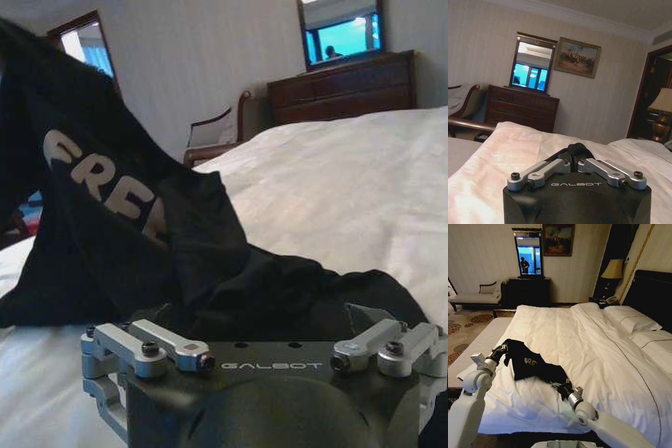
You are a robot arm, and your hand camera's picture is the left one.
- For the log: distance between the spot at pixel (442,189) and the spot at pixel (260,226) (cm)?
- Around 26.1 cm.
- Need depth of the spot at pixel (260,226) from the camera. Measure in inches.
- It's 20.8 in away.
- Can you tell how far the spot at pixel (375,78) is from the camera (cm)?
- Somewhere near 262.9 cm.
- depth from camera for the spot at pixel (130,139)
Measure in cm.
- About 38.9 cm.
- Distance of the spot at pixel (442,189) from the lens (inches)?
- Maybe 19.4 in.
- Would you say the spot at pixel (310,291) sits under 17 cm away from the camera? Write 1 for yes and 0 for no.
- 0
